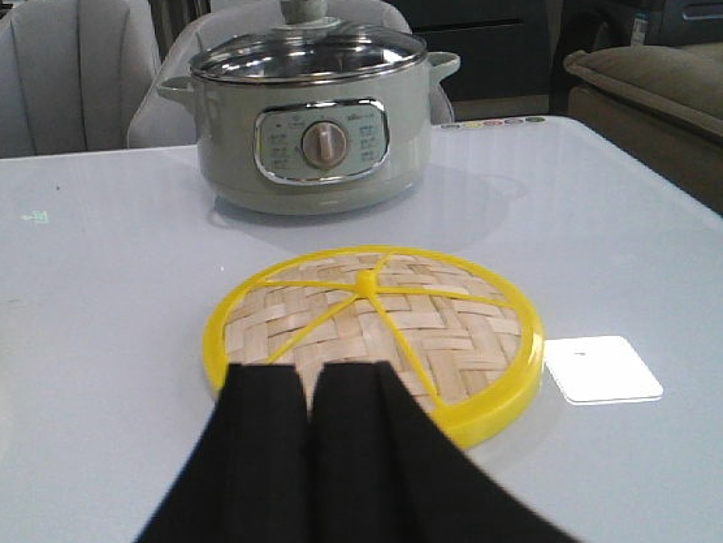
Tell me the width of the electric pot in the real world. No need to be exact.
Around 26 centimetres, I'd say.

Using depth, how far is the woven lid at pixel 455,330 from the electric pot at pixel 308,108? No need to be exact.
It comes to 25 centimetres.

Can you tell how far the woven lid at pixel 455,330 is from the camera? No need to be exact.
That's 39 centimetres.

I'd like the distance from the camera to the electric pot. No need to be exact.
Approximately 56 centimetres.

